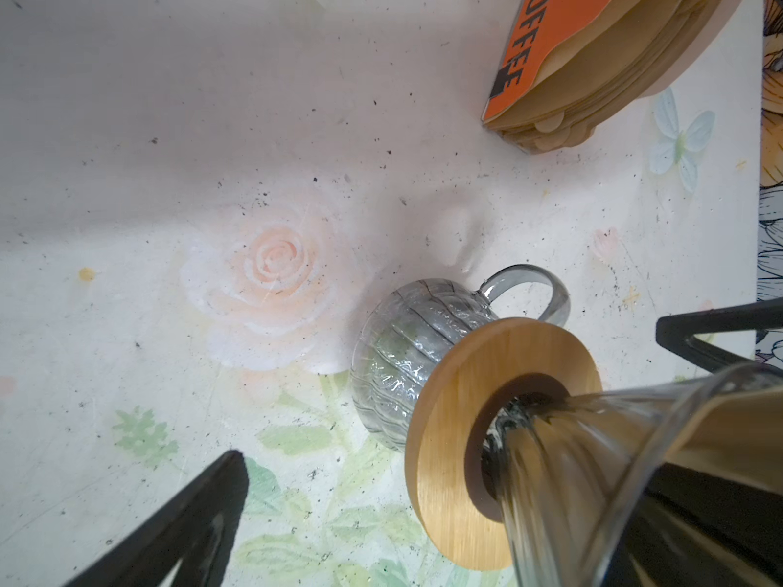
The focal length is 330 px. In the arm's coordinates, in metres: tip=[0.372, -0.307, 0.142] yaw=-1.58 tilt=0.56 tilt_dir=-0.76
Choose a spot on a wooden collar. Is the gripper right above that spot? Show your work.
Wooden collar: at (448, 417)
Going straight down, the gripper lands at: (325, 354)
Gap right in the image ≈ 0.026 m
Gap up in the image ≈ 0.002 m
Image right, in the arm's axes = (cos(yaw), sin(yaw)) = (cos(-1.58), sin(-1.58)) = (-0.009, -1.000)
Image up, in the arm's axes = (-sin(yaw), cos(yaw)) = (1.000, -0.009)
Move = gap right * image right + gap up * image up = 0.026 * (-0.009, -1.000) + 0.002 * (1.000, -0.009) = (0.002, -0.026) m
Goal = tip + move = (0.372, -0.307) + (0.002, -0.026) = (0.374, -0.333) m
Distance to move = sqrt(0.002^2 + (-0.026)^2) = 0.026 m
Lined up (within 0.02 m)? 0.026 >= 0.02, so no
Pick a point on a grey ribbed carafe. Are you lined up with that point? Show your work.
Grey ribbed carafe: at (409, 350)
Going straight down, the gripper lands at: (325, 354)
Gap right in the image ≈ 0.034 m
Gap up in the image ≈ 0.011 m
Image right, in the arm's axes = (cos(yaw), sin(yaw)) = (cos(-1.58), sin(-1.58)) = (-0.009, -1.000)
Image up, in the arm's axes = (-sin(yaw), cos(yaw)) = (1.000, -0.009)
Move = gap right * image right + gap up * image up = 0.034 * (-0.009, -1.000) + 0.011 * (1.000, -0.009) = (0.011, -0.034) m
Goal = tip + move = (0.372, -0.307) + (0.011, -0.034) = (0.383, -0.341) m
Distance to move = sqrt(0.011^2 + (-0.034)^2) = 0.036 m
Lined up (within 0.02 m)? 0.036 >= 0.02, so no
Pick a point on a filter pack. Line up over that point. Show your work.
Filter pack: at (590, 67)
Going straight down, the gripper lands at: (325, 354)
Gap right in the image ≈ 0.149 m
Gap up in the image ≈ 0.165 m
Image right, in the arm's axes = (cos(yaw), sin(yaw)) = (cos(-1.58), sin(-1.58)) = (-0.009, -1.000)
Image up, in the arm's axes = (-sin(yaw), cos(yaw)) = (1.000, -0.009)
Move = gap right * image right + gap up * image up = 0.149 * (-0.009, -1.000) + 0.165 * (1.000, -0.009) = (0.164, -0.150) m
Goal = tip + move = (0.372, -0.307) + (0.164, -0.150) = (0.536, -0.457) m
Distance to move = sqrt(0.164^2 + (-0.150)^2) = 0.222 m
Already lined up (within 0.02 m)? 0.222 >= 0.02, so no
